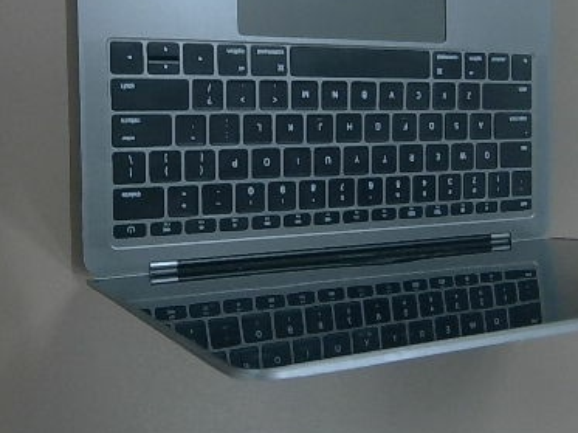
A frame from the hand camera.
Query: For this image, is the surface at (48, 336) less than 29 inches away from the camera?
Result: yes
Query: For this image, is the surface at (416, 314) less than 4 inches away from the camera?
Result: no
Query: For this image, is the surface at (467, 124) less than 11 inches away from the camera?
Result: no
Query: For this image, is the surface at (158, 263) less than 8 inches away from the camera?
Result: no
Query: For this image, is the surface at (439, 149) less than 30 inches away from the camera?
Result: yes
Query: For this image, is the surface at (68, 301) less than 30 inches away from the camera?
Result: yes
